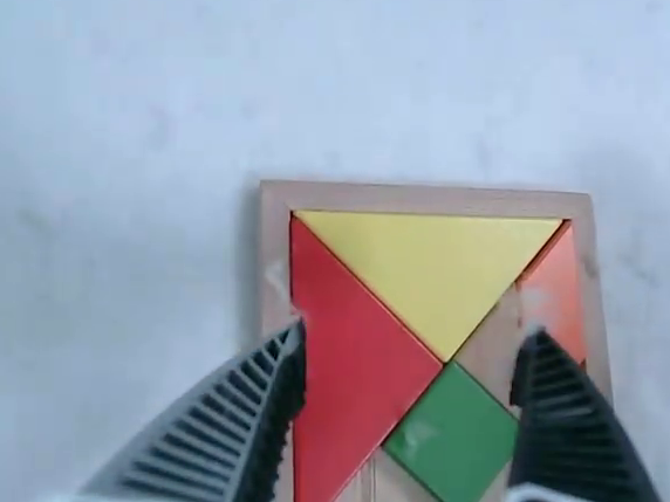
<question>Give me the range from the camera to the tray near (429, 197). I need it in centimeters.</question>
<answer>It's roughly 17.2 cm from the lens.</answer>
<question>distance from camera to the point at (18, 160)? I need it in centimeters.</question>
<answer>The camera is 15.6 cm from the point at (18, 160).</answer>
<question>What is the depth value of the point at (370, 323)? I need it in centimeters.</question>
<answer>About 16.1 cm from the camera.</answer>
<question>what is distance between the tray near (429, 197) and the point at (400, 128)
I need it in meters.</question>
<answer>approx 0.029 m</answer>
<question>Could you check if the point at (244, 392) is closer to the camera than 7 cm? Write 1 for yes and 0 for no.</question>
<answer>0</answer>
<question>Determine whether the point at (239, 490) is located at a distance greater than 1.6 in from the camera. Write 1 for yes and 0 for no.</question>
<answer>1</answer>
